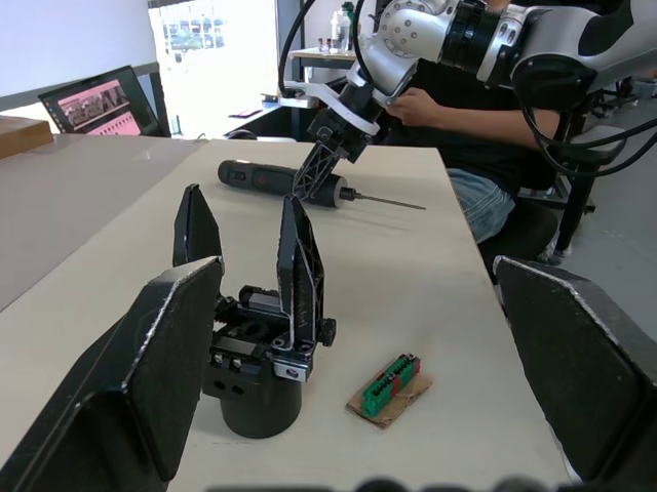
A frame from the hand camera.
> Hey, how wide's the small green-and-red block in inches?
The small green-and-red block: about 0.6 inches.
